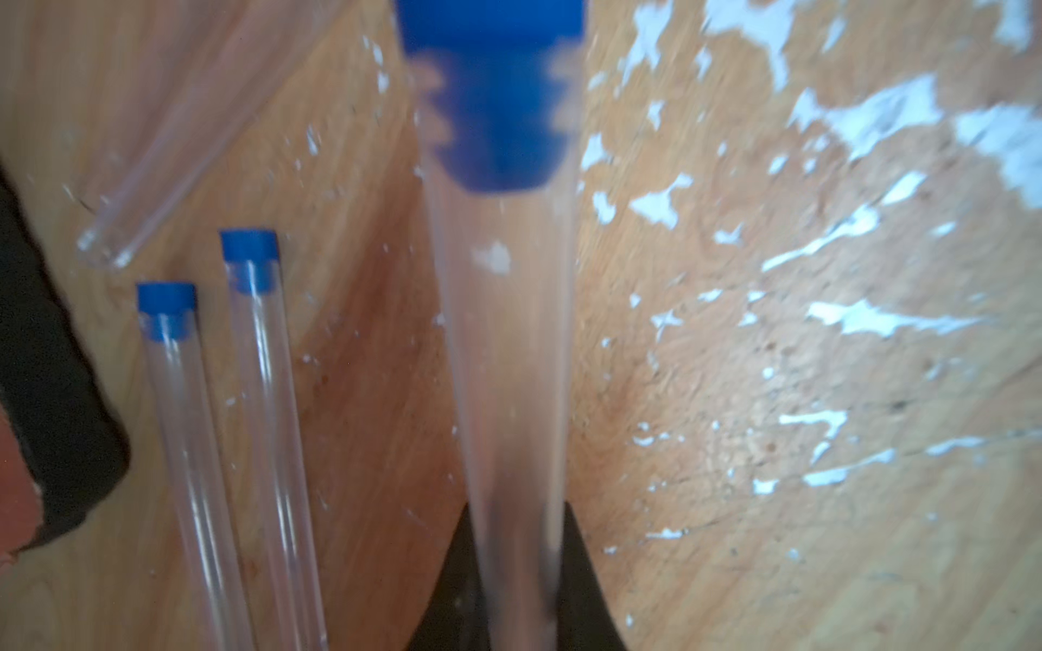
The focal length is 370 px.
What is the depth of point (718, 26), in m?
0.098
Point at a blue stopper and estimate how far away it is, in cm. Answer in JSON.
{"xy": [164, 301], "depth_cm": 13.4}
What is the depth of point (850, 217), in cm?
9.6
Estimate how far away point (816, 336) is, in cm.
10.0
